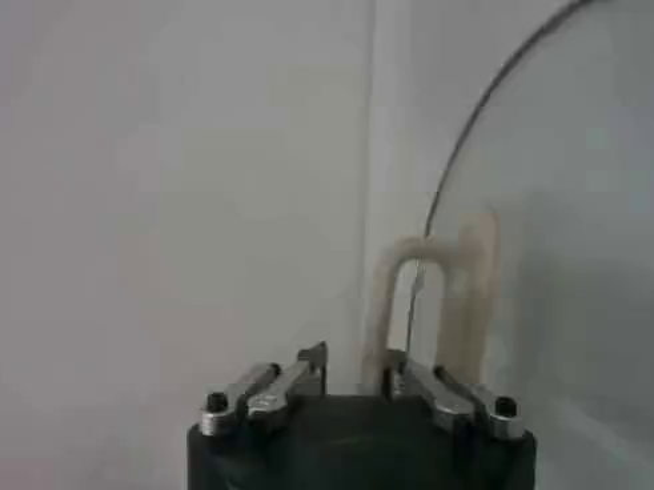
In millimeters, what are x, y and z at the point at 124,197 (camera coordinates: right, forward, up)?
(-248, 540, 58)

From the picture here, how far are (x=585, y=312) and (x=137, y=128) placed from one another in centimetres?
51.5

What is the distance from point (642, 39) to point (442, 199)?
6.69 inches

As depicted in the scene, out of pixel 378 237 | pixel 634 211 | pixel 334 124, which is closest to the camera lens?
pixel 634 211

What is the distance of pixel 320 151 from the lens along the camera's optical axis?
0.554 meters

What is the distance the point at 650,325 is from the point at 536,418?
7.9 centimetres

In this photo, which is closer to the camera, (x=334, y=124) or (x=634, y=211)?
(x=634, y=211)

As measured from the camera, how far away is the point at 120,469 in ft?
1.899

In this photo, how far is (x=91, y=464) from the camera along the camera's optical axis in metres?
0.575

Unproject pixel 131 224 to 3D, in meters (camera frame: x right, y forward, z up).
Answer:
(-0.241, 0.544, 0.025)

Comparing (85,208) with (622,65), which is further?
(85,208)

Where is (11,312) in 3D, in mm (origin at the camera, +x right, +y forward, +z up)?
(-391, 544, -83)

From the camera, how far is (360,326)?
1.902ft

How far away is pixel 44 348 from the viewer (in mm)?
552

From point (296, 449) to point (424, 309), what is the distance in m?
0.249

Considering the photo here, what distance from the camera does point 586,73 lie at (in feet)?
0.594

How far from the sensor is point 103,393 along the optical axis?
0.565 metres

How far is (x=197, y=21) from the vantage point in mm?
526

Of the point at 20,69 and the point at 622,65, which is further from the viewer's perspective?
the point at 20,69

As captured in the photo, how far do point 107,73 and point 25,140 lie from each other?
0.408 feet

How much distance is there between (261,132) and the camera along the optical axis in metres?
0.545

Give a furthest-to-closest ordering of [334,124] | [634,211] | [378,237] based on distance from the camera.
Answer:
[334,124], [378,237], [634,211]

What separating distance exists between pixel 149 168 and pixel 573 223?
1.586 ft
